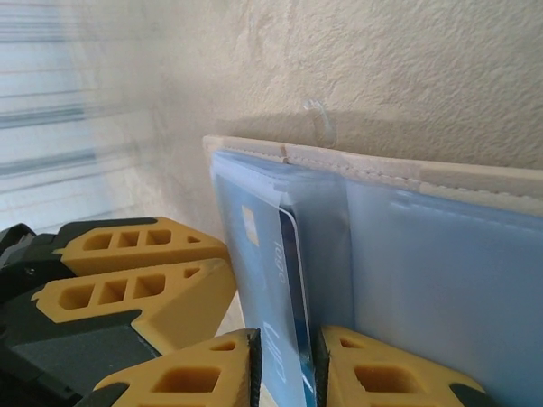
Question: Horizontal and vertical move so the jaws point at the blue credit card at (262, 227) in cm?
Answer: left: 0.7, then up: 2.6

